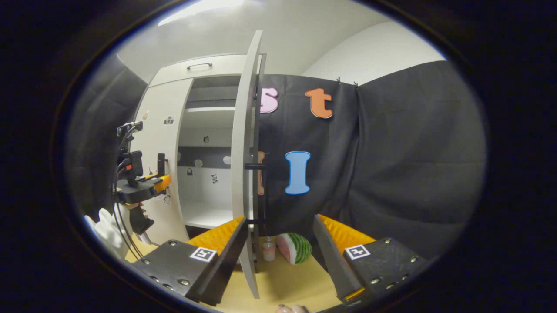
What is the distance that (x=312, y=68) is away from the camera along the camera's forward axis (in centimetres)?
165.9

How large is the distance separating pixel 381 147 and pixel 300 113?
1.997 feet

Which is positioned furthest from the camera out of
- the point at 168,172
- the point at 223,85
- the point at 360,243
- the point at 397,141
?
the point at 397,141

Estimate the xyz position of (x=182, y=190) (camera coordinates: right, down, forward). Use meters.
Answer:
(-0.524, 0.187, 0.611)

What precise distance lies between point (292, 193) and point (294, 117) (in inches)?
23.29

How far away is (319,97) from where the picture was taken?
3.013 ft

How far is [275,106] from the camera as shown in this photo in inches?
35.23

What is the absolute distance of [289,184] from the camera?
92.2 cm

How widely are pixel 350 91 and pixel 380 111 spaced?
0.356 m

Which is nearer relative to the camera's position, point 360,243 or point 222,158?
point 360,243

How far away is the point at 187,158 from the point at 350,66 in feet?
5.301

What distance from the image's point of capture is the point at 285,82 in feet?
3.024

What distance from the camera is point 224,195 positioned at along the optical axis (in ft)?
2.163

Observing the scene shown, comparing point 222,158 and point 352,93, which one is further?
point 352,93

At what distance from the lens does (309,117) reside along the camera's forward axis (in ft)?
3.010

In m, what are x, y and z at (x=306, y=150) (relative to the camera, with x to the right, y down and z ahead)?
(0.178, -0.070, 0.922)

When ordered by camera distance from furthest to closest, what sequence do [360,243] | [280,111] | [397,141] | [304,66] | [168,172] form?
[304,66]
[280,111]
[397,141]
[168,172]
[360,243]

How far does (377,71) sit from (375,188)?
100.8 cm

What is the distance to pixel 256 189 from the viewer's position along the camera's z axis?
1.401 ft

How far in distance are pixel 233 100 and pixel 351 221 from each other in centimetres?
116.8

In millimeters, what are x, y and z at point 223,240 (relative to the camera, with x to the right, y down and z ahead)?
(-48, 77, 93)

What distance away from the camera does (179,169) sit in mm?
609
